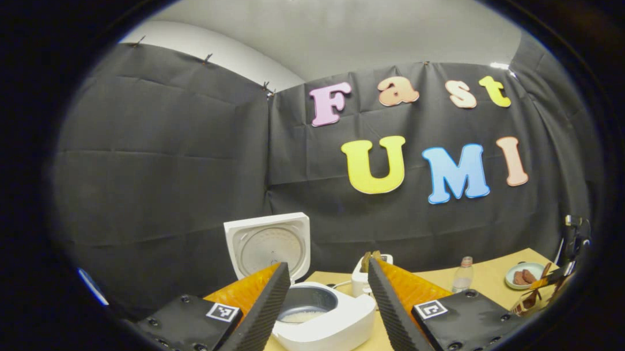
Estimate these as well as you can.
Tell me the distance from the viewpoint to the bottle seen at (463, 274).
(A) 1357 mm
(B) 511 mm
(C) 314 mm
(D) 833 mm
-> (C)
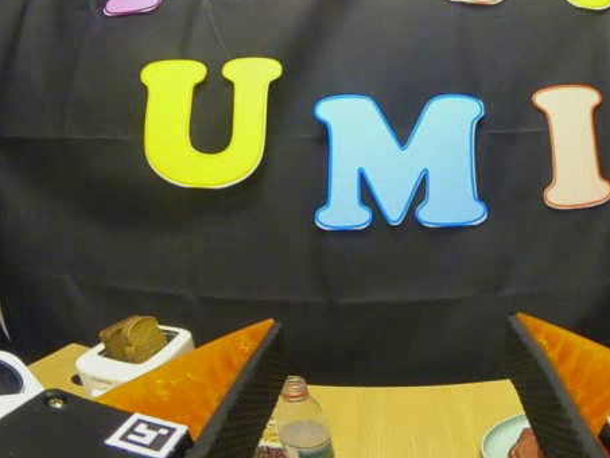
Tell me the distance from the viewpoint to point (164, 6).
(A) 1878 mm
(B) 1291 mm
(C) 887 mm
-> (C)
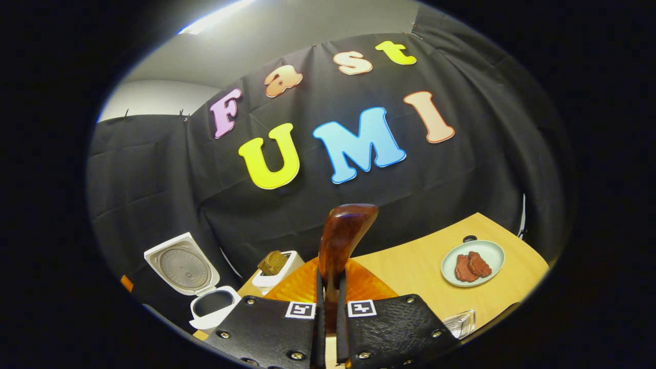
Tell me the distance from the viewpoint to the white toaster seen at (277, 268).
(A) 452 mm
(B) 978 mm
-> (A)
